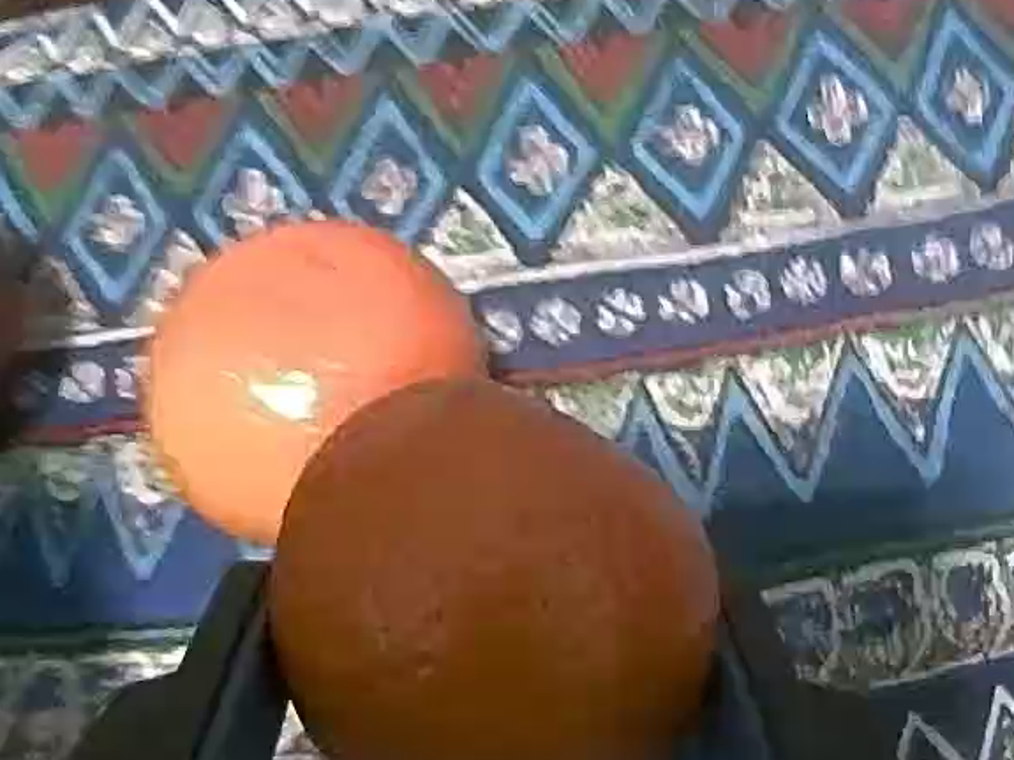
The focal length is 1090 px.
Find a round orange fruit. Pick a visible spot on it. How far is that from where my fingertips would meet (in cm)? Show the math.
Where the fingertips would meet: at (494, 624), depth ≈ 12.9 cm
Round orange fruit: at (487, 596), depth ≈ 9.1 cm
Forward = object depth - fingertip depth = 9.1 - 12.9 = -3.8 cm
Right of the fingertips ≈ -0.1 cm
Down from the fingertips ≈ -1.3 cm
Straight-line distance = √(forward² + right² + down²) = √((-3.8)² + (-0.1)² + (-1.3)²) = 4.0 cm
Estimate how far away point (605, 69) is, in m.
0.259
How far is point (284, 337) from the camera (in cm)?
19.0
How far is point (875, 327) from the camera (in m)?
0.226
